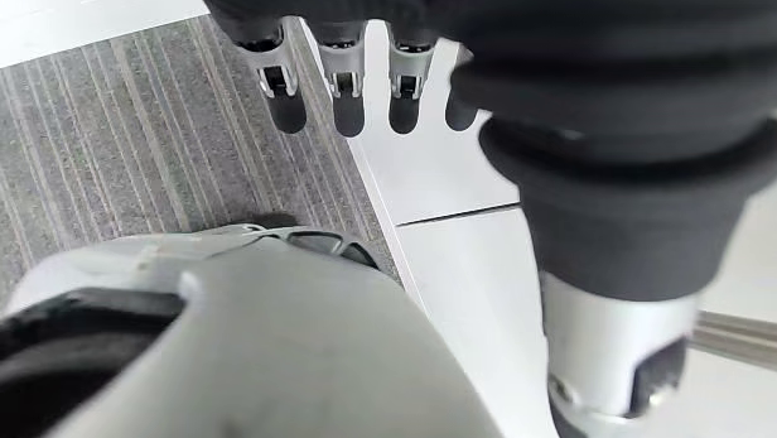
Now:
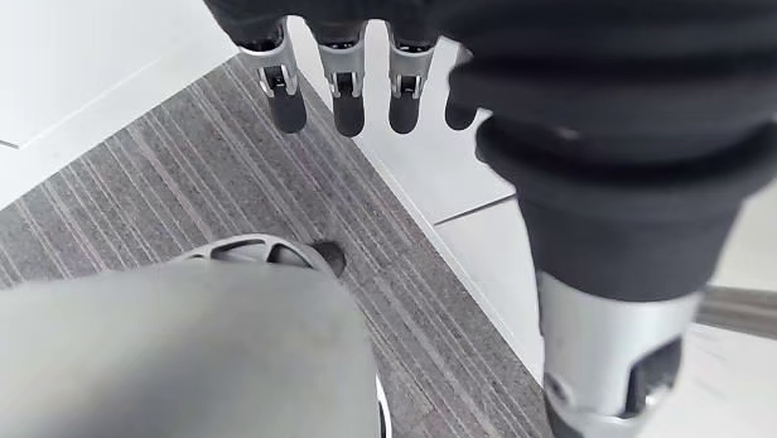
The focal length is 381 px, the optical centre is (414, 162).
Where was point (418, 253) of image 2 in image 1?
[372, 250]
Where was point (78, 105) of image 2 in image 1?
[71, 2]
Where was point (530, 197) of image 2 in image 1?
on the gripper
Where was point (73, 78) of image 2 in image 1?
out of view
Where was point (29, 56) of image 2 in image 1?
out of view
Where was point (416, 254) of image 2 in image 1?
[370, 250]
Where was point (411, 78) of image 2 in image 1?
on the gripper
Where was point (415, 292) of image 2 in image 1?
hidden
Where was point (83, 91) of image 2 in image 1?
out of view
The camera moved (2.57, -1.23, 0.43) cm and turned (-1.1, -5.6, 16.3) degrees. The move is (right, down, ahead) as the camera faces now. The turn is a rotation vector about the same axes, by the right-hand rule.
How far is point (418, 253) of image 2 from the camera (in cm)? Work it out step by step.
Same point in image 1: (372, 250)
Lens distortion: small
With the camera's turn undone = (372, 250) rotated by (1.1, 5.6, -16.3) degrees = (434, 245)
Parallax in x = 434 − 418 = 16 px
Pixels from centre = 434 − 414 = 20 px
Depth = (focal length × move right − pixels from centre × move ahead) / parallax = (381 × 2.57 − 20 × 0.43) / 16 = (979.17 − 8.6) / 16 = 970.57 / 16 = 60.7 cm
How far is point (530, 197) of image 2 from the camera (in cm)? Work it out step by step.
Same point in image 1: it moves with the camera, so can't triangulate
Estimated depth ≈ 6.3 cm
